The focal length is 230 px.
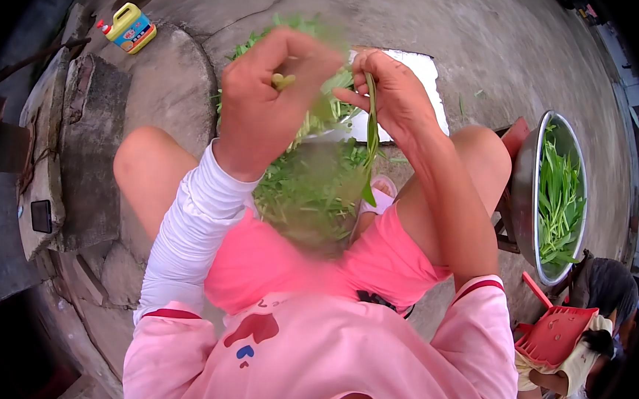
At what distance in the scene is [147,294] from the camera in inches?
7.16

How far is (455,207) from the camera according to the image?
0.707 feet

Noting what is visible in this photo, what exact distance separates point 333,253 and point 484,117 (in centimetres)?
73.5

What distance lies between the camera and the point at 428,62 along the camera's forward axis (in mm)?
592

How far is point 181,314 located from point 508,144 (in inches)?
25.31

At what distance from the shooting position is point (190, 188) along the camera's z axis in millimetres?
185

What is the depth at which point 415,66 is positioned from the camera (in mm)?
591

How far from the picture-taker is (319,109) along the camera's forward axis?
0.485 m

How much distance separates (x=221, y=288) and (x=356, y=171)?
0.460 meters

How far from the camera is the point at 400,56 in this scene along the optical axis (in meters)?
0.589

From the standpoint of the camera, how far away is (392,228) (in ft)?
1.141

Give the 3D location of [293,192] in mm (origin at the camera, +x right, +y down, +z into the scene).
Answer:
(-68, -20, 595)

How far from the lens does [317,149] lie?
614mm

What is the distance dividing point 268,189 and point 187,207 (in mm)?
427

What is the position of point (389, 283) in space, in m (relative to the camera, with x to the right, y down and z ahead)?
(0.122, 0.145, 0.362)

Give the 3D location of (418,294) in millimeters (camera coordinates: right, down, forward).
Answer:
(182, 172, 362)
